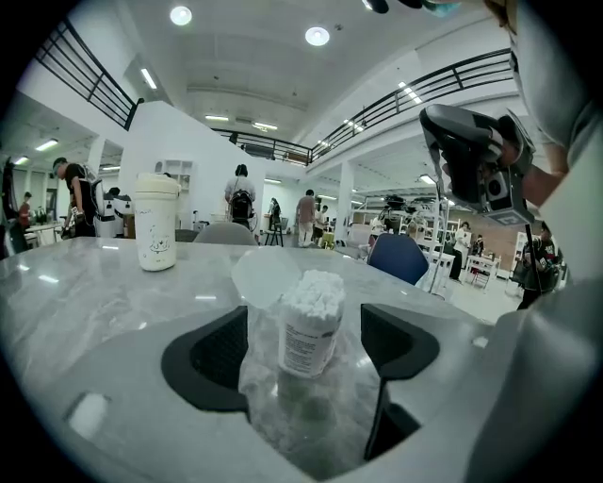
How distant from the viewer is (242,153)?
3.03 m

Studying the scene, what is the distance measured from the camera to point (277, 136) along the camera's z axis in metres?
7.41

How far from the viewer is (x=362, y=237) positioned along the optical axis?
2.53 m

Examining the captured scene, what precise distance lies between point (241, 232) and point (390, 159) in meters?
3.93

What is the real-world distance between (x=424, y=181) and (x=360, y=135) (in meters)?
2.06

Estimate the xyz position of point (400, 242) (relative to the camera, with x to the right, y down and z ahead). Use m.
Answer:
(0.684, 0.046, 0.903)

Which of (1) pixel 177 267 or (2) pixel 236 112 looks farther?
(2) pixel 236 112

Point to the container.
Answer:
(311, 315)

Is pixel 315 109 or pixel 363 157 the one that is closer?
pixel 363 157

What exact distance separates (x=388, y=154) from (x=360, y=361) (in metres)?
3.78

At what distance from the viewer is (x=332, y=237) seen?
165.14 inches

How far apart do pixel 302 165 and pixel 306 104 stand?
2.86m

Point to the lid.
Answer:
(266,274)

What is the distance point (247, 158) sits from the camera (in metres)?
3.11

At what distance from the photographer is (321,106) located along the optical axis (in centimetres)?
446.5

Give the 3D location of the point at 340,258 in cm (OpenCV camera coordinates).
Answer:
(12.7, 7.9, 49.1)

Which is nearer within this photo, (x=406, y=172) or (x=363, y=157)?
(x=363, y=157)

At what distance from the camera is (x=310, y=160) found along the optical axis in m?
5.39

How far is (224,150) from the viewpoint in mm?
2804
